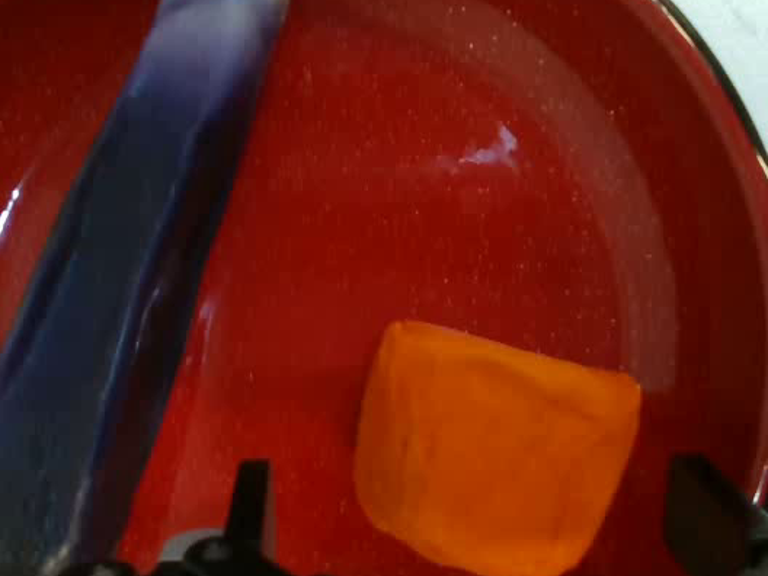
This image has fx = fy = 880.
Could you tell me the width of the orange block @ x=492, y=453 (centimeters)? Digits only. 6.0
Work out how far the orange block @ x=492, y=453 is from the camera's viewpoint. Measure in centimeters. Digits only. 18.0
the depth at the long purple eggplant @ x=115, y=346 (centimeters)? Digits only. 21.9
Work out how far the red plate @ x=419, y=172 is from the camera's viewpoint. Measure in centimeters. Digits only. 24.9
